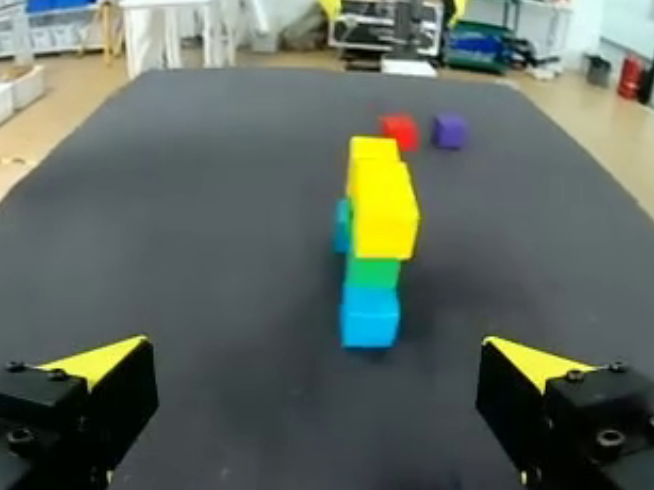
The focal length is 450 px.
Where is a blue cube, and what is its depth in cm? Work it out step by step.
Pixel: (369, 314)
Edges: (341, 317), (399, 317)
Size in the image = 399 - 341 = 58 px
Physical size ≈ 3.2 cm
Depth = focal length * physical size / size in the image = 450 * 3.2 / 58 = 24.8 cm
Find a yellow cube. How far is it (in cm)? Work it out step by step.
Pixel: (384, 192)
Edges: (354, 209), (418, 209)
Size in the image = 418 - 354 = 64 px
Physical size ≈ 3.3 cm
Depth = focal length * physical size / size in the image = 450 * 3.3 / 64 = 23.2 cm
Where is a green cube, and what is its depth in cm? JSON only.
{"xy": [365, 271], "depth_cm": 25.4}
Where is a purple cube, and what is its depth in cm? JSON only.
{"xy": [450, 128], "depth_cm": 50.7}
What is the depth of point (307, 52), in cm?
405.6
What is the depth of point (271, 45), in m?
4.113
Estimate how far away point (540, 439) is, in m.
0.069
